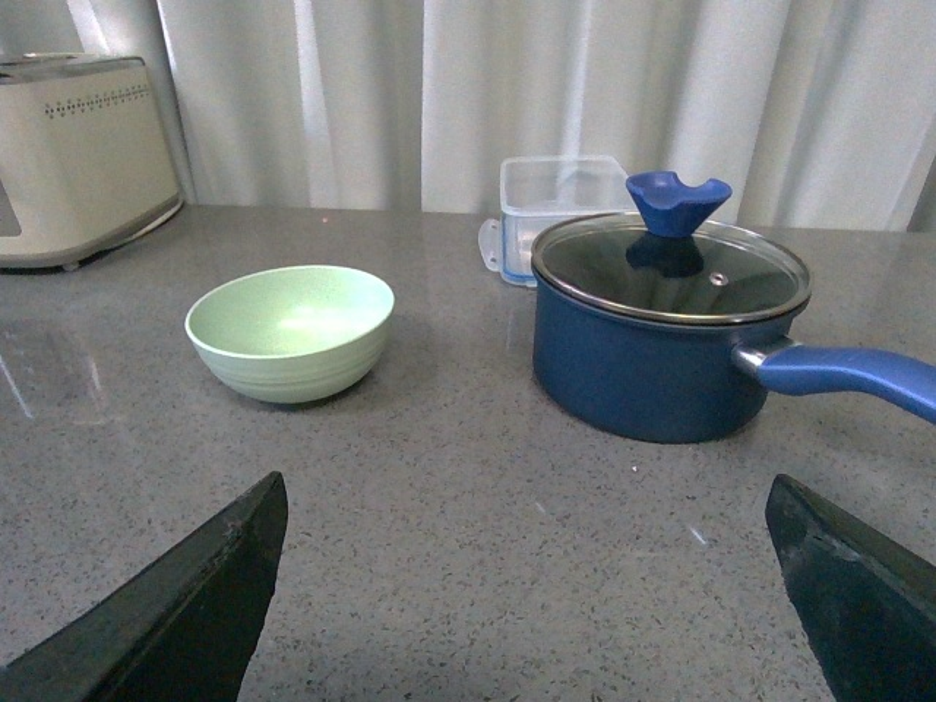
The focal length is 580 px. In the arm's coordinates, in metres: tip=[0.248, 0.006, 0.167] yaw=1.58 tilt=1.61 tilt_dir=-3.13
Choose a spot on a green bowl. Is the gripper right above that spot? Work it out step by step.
Green bowl: pixel (284, 335)
Going straight down, the gripper lands: below the picture
Error right in the picture ~ -0.151 m
Error up in the picture ~ 0.316 m
Picture right, in the arm's axes = (cos(yaw), sin(yaw)) = (cos(1.58), sin(1.58)) = (-0.009, 1.000)
Picture up, in the arm's axes = (-sin(yaw), cos(yaw)) = (-1.000, -0.009)
Move = error right * picture right + error up * picture up = -0.151 * (-0.009, 1.000) + 0.316 * (-1.000, -0.009) = (-0.315, -0.154) m
New position = tip + move = (0.248, 0.006) + (-0.315, -0.154) = (-0.067, -0.148) m
Distance to move = sqrt((-0.315)**2 + (-0.154)**2) = 0.351 m
Lined up (within 0.02 m)? 0.351 >= 0.02, so no
